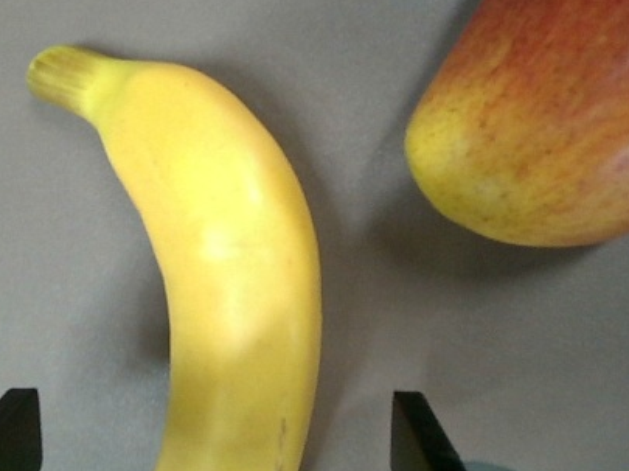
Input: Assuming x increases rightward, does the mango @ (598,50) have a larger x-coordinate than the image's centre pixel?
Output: yes
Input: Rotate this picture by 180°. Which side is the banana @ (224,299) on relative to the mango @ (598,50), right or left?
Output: right
